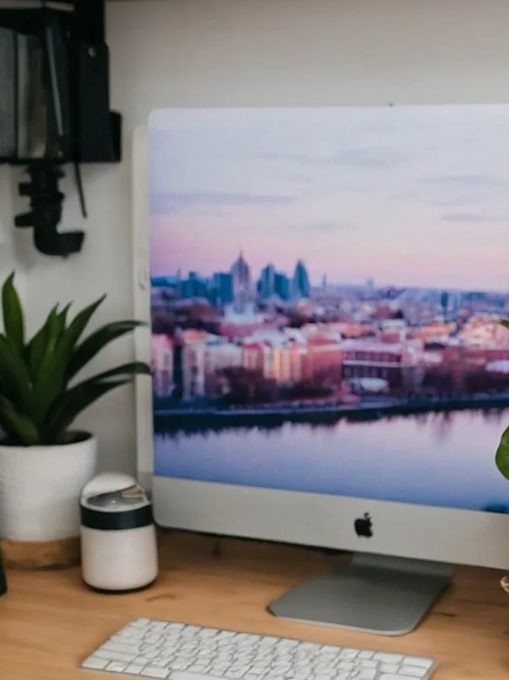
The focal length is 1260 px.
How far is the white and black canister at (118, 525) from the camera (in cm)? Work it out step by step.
Endpoints: (116, 473), (120, 592)
Real size: about 15.3 cm
Size in the image = sqrt((120 - 116)^2 + (592 - 473)^2) = 119 px
Depth = focal length * real size / size in the image = 1260 * 15.3 / 119 = 162.0 cm
